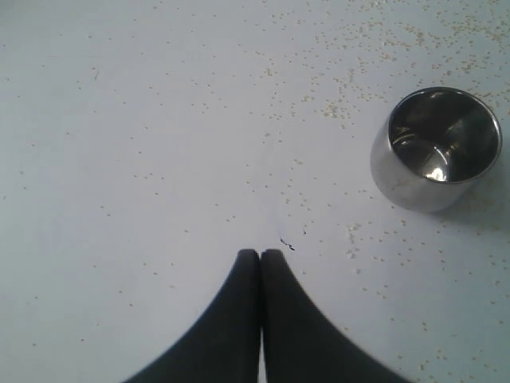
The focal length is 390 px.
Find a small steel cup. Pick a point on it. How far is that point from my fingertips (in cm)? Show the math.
Where the fingertips would meet: at (259, 278), depth ≈ 12.0 cm
Small steel cup: at (438, 143), depth ≈ 30.3 cm
Ahead = object depth - fingertip depth = 30.3 - 12.0 = 18.3 cm
Right of the fingertips ≈ 14.0 cm
Down from the fingertips ≈ -5.5 cm
Straight-line distance = √(ahead² + right² + down²) = √(18.3² + 14.0² + (-5.5)²) = 23.7 cm
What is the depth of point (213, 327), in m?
0.076
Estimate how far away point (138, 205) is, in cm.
33.7
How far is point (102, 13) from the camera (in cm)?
42.6
